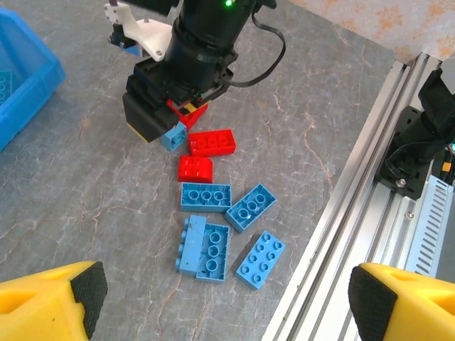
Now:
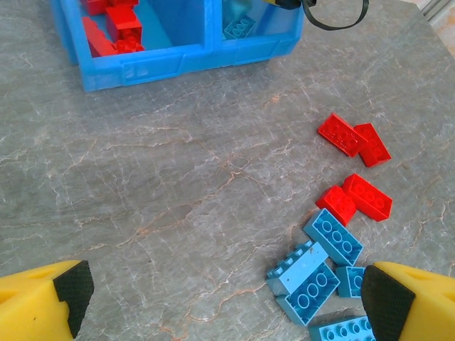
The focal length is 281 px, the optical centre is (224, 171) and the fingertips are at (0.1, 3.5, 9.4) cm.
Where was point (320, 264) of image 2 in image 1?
[205, 228]
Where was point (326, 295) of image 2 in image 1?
[225, 245]
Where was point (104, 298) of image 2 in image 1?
out of view
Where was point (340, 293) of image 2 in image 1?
[239, 231]
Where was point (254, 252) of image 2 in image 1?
[156, 261]
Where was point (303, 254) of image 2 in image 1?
[187, 233]
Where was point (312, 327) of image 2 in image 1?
[235, 273]
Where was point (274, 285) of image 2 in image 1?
[185, 272]
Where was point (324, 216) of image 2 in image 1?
[187, 188]
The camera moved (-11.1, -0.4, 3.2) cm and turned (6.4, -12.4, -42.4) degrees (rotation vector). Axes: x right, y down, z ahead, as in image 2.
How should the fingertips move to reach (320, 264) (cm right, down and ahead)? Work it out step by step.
Same point in image 1: (205, 228)
Lens distortion: small
Without the rotation = (205, 228) rotated by (-6.4, 12.4, 42.4) degrees = (215, 251)
Parallax in x = 215 - 320 = -105 px
Pixels from centre = 215 - 224 = -9 px
Depth = (focal length * move right - pixels from centre * move ahead) / parallax = (281 * (-11.1) - (-9) * 3.2) / (-105) = (-3119.1 - (-28.8)) / (-105) = -3090.3 / (-105) = 29.4 cm
Right of the camera ≈ 10.2 cm
Down from the camera ≈ 9.9 cm
From the fingertips = (right, down, depth) - fingertips = (10.2, 9.9, 29.4) - (0.1, 3.5, 9.4) = (10.1, 6.4, 20.0) cm
Between the fingers? no
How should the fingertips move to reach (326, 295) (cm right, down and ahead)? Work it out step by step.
Same point in image 1: (225, 245)
Lens distortion: small
Without the rotation = (225, 245) rotated by (-6.4, 12.4, 42.4) degrees = (218, 280)
Parallax in x = 218 - 326 = -108 px
Pixels from centre = 218 - 224 = -6 px
Depth = (focal length * move right - pixels from centre * move ahead) / parallax = (281 * (-11.1) - (-6) * 3.2) / (-108) = (-3119.1 - (-19.2)) / (-108) = -3099.9 / (-108) = 28.7 cm
Right of the camera ≈ 10.6 cm
Down from the camera ≈ 12.9 cm
From the fingertips = (right, down, depth) - fingertips = (10.6, 12.9, 28.7) - (0.1, 3.5, 9.4) = (10.5, 9.4, 19.3) cm
Between the fingers? no
